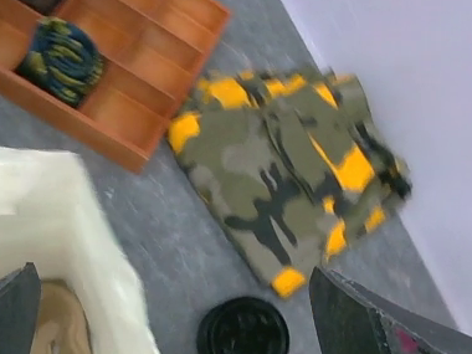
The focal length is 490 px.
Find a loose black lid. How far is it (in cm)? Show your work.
Pixel: (242, 338)
Opposite edges: (198, 350), (287, 332)
Apparent size = √((287 - 198)² + (350 - 332)²) = 91 px
Actual size ≈ 9.5 cm
Depth = focal length × actual size / apparent size = 490 × 9.5 / 91 = 51.2 cm
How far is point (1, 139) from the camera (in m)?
0.535
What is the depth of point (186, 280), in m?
0.555
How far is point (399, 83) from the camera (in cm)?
64.7
